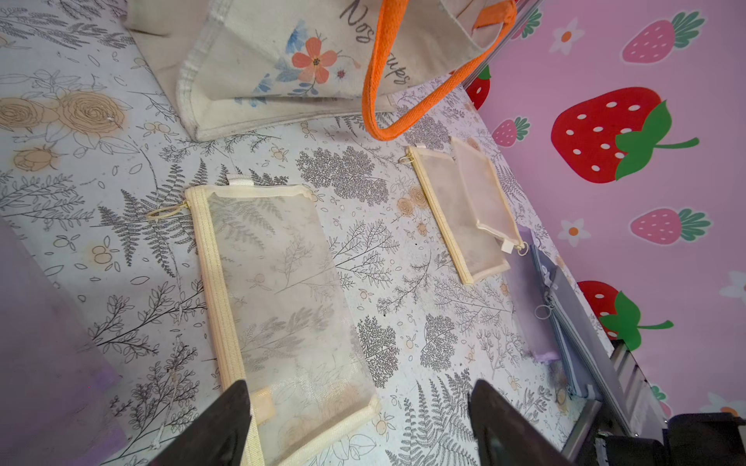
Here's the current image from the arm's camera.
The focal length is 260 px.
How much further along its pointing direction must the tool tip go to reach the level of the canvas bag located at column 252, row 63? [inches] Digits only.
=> 8.2
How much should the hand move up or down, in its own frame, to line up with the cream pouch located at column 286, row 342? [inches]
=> 3.4 down
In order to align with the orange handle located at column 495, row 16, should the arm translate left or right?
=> right
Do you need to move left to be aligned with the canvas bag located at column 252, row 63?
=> yes
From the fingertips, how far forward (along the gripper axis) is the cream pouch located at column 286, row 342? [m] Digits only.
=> 0.102
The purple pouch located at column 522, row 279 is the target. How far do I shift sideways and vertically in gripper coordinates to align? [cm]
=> 26.8 to the right, 16.5 down
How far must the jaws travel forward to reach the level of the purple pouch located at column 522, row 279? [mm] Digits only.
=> 305
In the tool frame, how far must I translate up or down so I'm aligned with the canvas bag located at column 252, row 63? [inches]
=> 4.5 up
